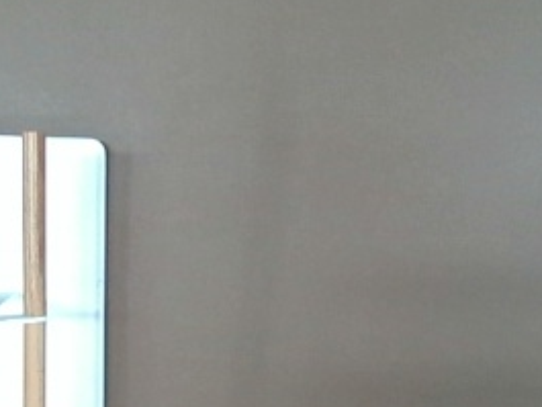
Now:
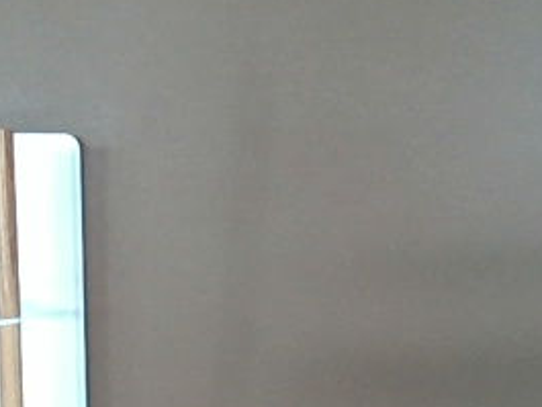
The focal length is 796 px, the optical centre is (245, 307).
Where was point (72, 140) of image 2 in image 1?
[98, 145]
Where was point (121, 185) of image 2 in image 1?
[145, 190]
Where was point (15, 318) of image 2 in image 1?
[41, 316]
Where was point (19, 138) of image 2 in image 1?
[50, 141]
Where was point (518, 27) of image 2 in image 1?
[536, 47]
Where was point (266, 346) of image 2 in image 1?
[283, 352]
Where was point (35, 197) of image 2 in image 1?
[61, 200]
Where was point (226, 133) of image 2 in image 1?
[248, 143]
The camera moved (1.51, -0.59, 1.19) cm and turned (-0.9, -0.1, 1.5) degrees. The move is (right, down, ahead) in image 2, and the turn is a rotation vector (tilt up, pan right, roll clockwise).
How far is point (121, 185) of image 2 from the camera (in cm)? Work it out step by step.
In image 1: (145, 190)
Lens distortion: small
Without the rotation = (145, 190) rotated by (0.9, 0.1, -1.5) degrees = (143, 180)
Parallax in x = 143 − 121 = 22 px
Pixels from centre = 143 − 245 = -102 px
Depth = (focal length × move right − pixels from centre × move ahead) ÷ parallax = (796 × 1.51 − (-102) × 1.19) ÷ 22 = (1201.96 − (-121.38)) ÷ 22 = 1323.34 ÷ 22 = 60.2 cm
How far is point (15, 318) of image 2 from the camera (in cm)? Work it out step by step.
In image 1: (41, 316)
Lens distortion: small
Without the rotation = (41, 316) rotated by (0.9, 0.1, -1.5) degrees = (43, 309)
Parallax in x = 43 − 15 = 28 px
Pixels from centre = 43 − 245 = -202 px
Depth = (focal length × move right − pixels from centre × move ahead) ÷ parallax = (796 × 1.51 − (-202) × 1.19) ÷ 28 = (1201.96 − (-240.38)) ÷ 28 = 1442.34 ÷ 28 = 51.5 cm
